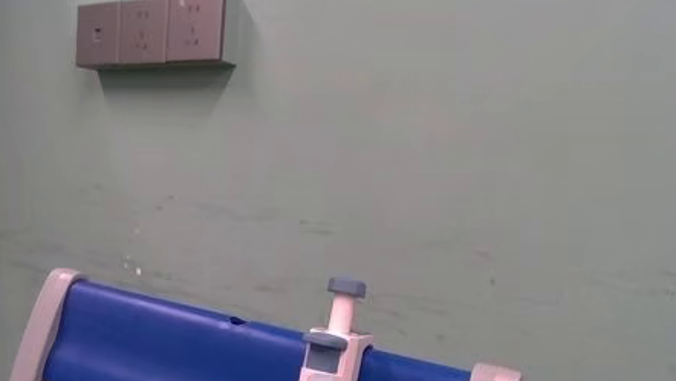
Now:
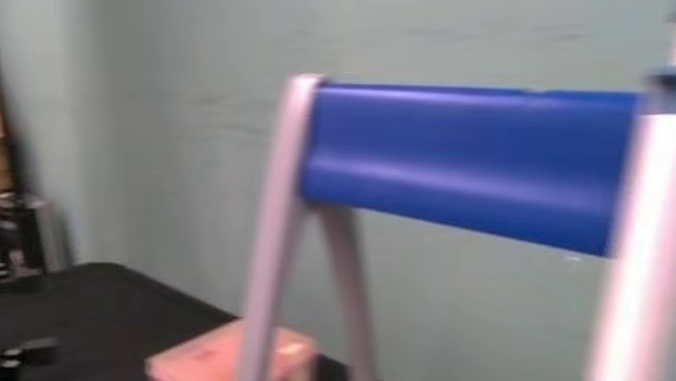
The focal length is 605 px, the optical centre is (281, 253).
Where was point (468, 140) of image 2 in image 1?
[188, 354]
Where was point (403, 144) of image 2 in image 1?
[137, 349]
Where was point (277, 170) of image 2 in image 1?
[24, 357]
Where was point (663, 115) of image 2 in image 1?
[309, 369]
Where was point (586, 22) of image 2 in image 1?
[332, 223]
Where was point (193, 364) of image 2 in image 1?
out of view
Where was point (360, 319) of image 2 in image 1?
out of view
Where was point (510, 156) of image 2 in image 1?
[218, 373]
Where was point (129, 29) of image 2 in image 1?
out of view
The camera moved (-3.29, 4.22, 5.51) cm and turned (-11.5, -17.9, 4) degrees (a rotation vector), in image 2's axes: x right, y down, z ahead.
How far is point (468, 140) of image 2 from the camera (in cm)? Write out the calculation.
In image 1: (188, 354)
Lens distortion: small
Corrected for the turn = (188, 354) rotated by (11.5, 17.9, -4) degrees = (382, 230)
Shift in y = 230 − 140 = 90 px
Pixels from centre = 230 − 253 = -23 px
Depth = (focal length × move down − pixels from centre × move ahead) ÷ shift = (605 × 4.22 − (-23) × 5.51) ÷ 90 = (2553.1 − (-126.73)) ÷ 90 = 2679.83 ÷ 90 = 29.8 cm
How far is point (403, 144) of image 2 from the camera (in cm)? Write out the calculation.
In image 1: (137, 349)
Lens distortion: small
Corrected for the turn = (137, 349) rotated by (11.5, 17.9, -4) degrees = (332, 228)
Shift in y = 228 − 144 = 84 px
Pixels from centre = 228 − 253 = -25 px
Depth = (focal length × move down − pixels from centre × move ahead) ÷ shift = (605 × 4.22 − (-25) × 5.51) ÷ 84 = (2553.1 − (-137.75)) ÷ 84 = 2690.85 ÷ 84 = 32.0 cm
